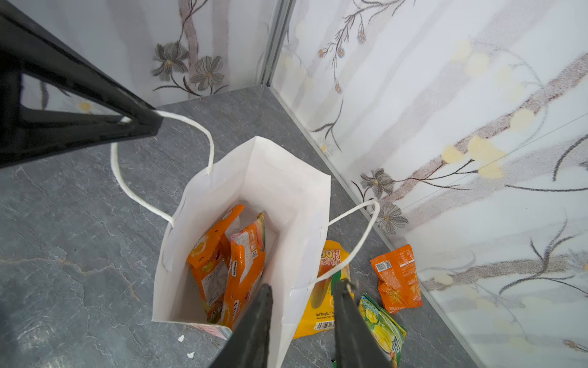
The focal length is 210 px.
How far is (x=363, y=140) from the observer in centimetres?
57.9

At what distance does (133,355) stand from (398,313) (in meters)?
0.554

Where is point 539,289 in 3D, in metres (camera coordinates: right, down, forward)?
(0.492, 0.212, 0.423)

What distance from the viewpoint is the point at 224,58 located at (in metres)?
0.572

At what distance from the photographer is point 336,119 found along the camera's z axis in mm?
613

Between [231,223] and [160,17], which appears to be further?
[160,17]

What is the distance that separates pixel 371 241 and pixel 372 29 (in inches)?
19.54

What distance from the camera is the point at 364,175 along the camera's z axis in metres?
0.619

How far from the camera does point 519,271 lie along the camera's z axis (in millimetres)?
437

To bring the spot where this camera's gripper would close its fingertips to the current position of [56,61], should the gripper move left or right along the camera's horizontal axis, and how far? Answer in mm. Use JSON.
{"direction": "left", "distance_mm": 107}

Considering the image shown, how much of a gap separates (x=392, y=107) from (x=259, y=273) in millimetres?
443

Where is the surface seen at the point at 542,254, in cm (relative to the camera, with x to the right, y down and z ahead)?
(47.0, 13.7, 39.9)

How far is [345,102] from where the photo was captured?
0.573m

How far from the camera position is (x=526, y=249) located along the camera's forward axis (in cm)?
41.4

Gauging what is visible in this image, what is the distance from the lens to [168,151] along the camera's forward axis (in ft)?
1.601

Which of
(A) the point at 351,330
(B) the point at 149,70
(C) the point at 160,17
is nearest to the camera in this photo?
(A) the point at 351,330

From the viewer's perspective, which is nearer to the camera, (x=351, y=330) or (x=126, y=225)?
(x=351, y=330)

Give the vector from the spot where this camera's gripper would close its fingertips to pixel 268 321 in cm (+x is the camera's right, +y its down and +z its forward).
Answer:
(-1.5, 1.1, 0.0)

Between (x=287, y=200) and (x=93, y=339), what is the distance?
352mm

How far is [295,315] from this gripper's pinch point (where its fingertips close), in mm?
124

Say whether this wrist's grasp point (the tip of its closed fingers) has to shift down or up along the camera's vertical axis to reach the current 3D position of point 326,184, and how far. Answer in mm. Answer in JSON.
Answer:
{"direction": "up", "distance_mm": 44}

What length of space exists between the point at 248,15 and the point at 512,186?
683 millimetres

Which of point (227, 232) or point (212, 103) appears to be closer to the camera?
point (227, 232)

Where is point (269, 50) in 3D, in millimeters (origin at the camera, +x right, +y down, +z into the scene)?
(-93, -373, 648)

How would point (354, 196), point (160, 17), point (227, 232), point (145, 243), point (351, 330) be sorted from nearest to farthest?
point (351, 330)
point (227, 232)
point (145, 243)
point (160, 17)
point (354, 196)

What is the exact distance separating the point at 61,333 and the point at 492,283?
32.45 inches

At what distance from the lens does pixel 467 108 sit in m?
0.398
